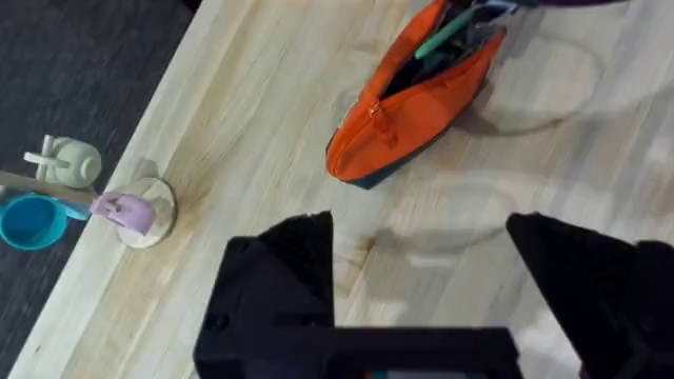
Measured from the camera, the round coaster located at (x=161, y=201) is 0.533 m away.
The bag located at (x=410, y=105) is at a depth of 0.379 m.
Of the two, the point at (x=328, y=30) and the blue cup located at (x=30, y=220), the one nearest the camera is the blue cup located at (x=30, y=220).
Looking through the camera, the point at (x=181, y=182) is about 0.540 m away.
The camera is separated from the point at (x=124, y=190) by 0.558 m.
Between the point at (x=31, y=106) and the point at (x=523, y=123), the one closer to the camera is the point at (x=523, y=123).
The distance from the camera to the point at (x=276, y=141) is 0.506 m.
